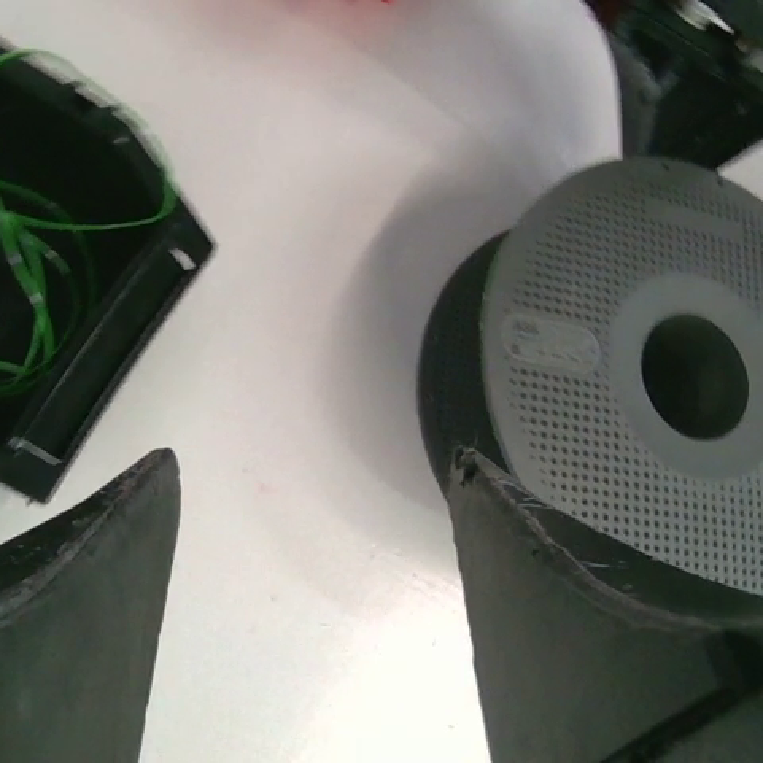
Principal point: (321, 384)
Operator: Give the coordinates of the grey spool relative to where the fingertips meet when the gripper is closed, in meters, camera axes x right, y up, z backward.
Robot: (0.161, 0.019, -0.152)
